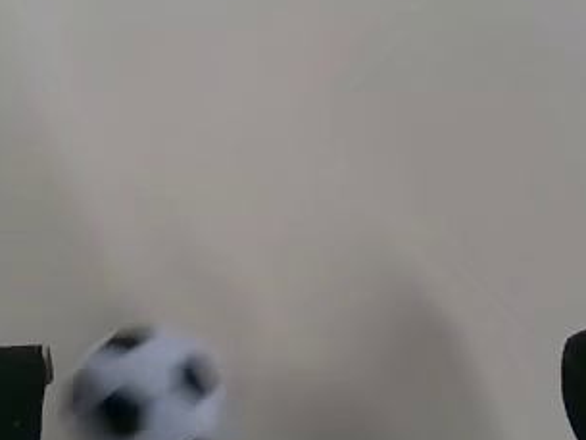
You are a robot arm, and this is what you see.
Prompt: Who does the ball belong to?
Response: The photo doesn't show who owns the ball, so I can't tell.

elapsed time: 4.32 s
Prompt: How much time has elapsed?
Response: The elapsed time is 4.32 s.

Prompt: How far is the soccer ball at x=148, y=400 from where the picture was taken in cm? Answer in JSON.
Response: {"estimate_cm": 10.5}

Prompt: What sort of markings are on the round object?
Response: Black patches on white

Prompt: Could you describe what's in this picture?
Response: A blurry black-and-white soccer ball sits near the lower left on a plain, pale greyish surface, with dark gripper parts at the lower left and right edges.

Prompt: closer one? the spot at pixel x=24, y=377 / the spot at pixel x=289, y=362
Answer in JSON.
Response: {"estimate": "spot at pixel x=24, y=377"}

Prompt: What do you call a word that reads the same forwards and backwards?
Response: A word that reads the same both ways is called a palindrome.

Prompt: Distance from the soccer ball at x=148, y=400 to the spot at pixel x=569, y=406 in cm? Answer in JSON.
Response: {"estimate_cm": 5.7}

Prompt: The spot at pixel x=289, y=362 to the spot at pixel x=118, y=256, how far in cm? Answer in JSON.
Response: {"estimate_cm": 3.4}

